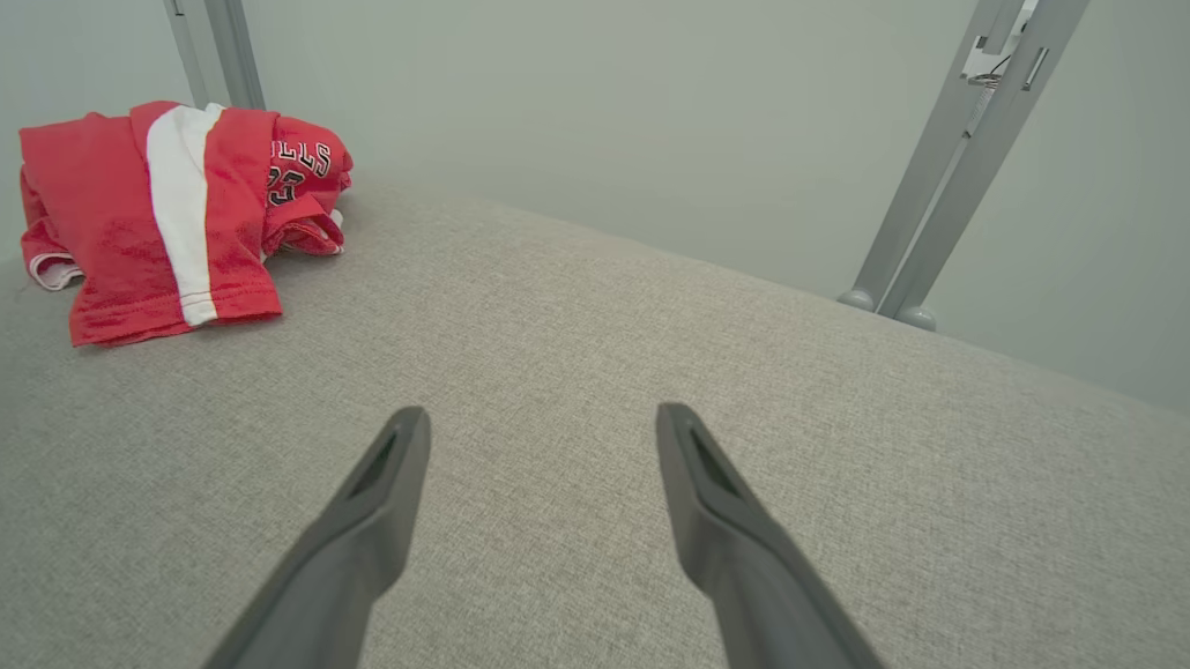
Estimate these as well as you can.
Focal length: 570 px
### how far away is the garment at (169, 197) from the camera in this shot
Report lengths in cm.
31.7 centimetres

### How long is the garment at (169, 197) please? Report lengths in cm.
23.3 centimetres

